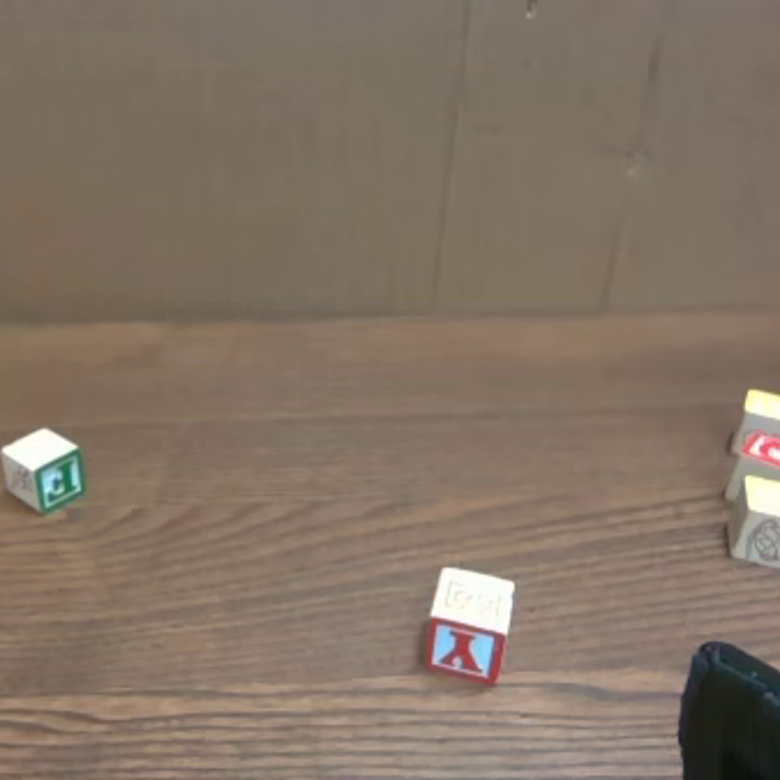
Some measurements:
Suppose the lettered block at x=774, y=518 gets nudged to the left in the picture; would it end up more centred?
yes
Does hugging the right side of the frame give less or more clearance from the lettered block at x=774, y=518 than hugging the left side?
less
